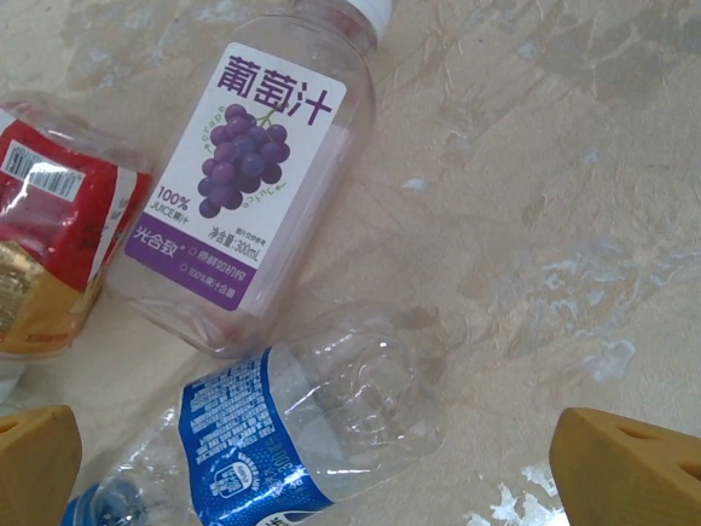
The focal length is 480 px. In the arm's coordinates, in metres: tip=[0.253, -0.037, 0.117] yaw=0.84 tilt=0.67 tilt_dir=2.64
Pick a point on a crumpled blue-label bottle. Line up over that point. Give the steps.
Crumpled blue-label bottle: at (278, 437)
Spot straight below the gripper: (351, 398)
Gap right in the image ~ -0.024 m
Gap up in the image ~ -0.012 m
Image right, in the arm's axes = (cos(yaw), sin(yaw)) = (cos(0.84), sin(0.84)) = (0.667, 0.745)
Image up, in the arm's axes = (-sin(yaw), cos(yaw)) = (-0.745, 0.667)
Move = gap right * image right + gap up * image up = -0.024 * (0.667, 0.745) + (-0.012) * (-0.745, 0.667) = (-0.007, -0.026) m
Goal = tip + move = (0.253, -0.037) + (-0.007, -0.026) = (0.246, -0.063) m
Length of the move = sqrt((-0.007)**2 + (-0.026)**2) = 0.027 m
Lined up before the move (within 0.02 m)? 0.027 >= 0.02, so no
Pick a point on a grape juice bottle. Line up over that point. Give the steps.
Grape juice bottle: at (248, 177)
Spot straight below the gripper: (351, 398)
Gap right in the image ~ -0.037 m
Gap up in the image ~ 0.078 m
Image right, in the arm's axes = (cos(yaw), sin(yaw)) = (cos(0.84), sin(0.84)) = (0.667, 0.745)
Image up, in the arm's axes = (-sin(yaw), cos(yaw)) = (-0.745, 0.667)
Move = gap right * image right + gap up * image up = -0.037 * (0.667, 0.745) + 0.078 * (-0.745, 0.667) = (-0.083, 0.024) m
Goal = tip + move = (0.253, -0.037) + (-0.083, 0.024) = (0.170, -0.013) m
Length of the move = sqrt((-0.083)**2 + 0.024**2) = 0.086 m
Lined up before the move (within 0.02 m)? 0.086 >= 0.02, so no
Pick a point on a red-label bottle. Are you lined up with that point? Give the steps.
Red-label bottle: at (30, 232)
Spot straight below the gripper: (351, 398)
Gap right in the image ~ -0.112 m
Gap up in the image ~ 0.056 m
Image right, in the arm's axes = (cos(yaw), sin(yaw)) = (cos(0.84), sin(0.84)) = (0.667, 0.745)
Image up, in the arm's axes = (-sin(yaw), cos(yaw)) = (-0.745, 0.667)
Move = gap right * image right + gap up * image up = -0.112 * (0.667, 0.745) + 0.056 * (-0.745, 0.667) = (-0.116, -0.046) m
Goal = tip + move = (0.253, -0.037) + (-0.116, -0.046) = (0.137, -0.083) m
Length of the move = sqrt((-0.116)**2 + (-0.046)**2) = 0.125 m
Lined up (within 0.02 m)? 0.125 >= 0.02, so no
